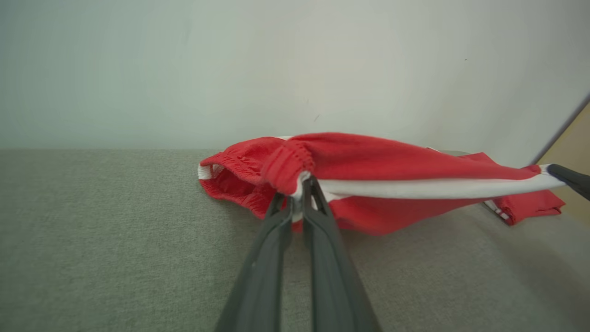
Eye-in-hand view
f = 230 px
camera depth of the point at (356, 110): 50 cm
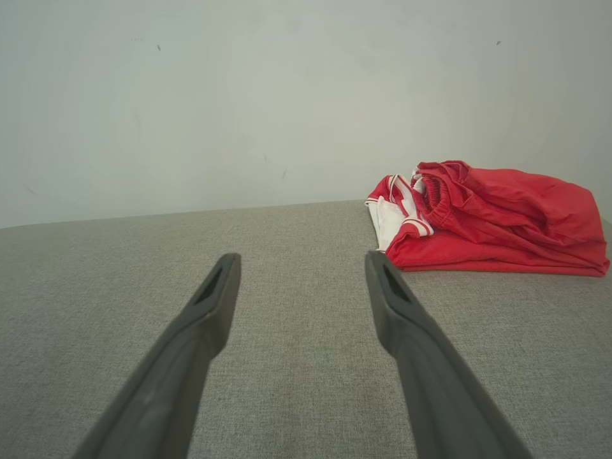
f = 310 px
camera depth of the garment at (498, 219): 27 cm
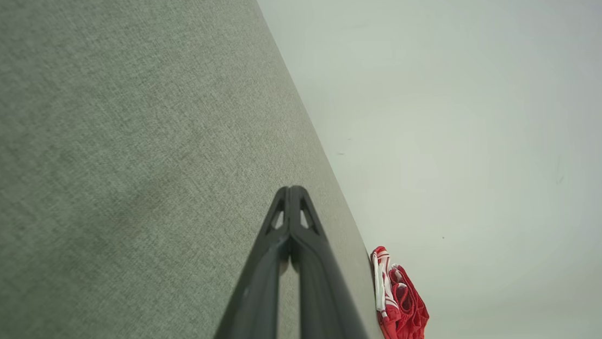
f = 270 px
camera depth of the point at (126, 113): 12 cm
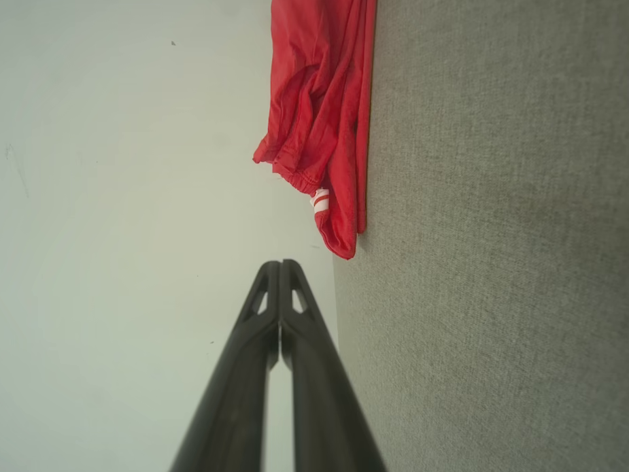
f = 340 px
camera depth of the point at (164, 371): 67 cm
